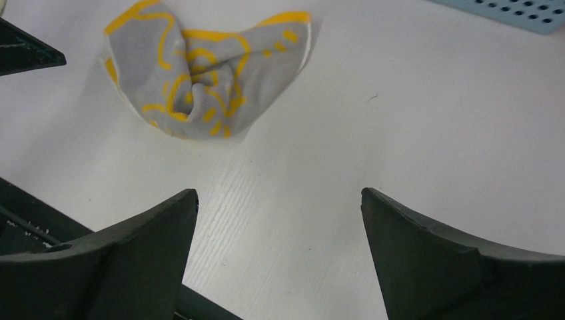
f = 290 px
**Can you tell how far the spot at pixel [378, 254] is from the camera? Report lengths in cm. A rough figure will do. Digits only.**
12

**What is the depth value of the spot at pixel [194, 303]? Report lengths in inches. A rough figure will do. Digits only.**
13

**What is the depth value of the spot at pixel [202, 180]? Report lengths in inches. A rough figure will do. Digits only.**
15

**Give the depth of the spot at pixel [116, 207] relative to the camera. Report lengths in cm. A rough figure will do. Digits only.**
38

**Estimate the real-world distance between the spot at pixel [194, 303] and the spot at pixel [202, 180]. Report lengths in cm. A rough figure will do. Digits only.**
15

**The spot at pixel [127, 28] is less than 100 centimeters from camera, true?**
yep

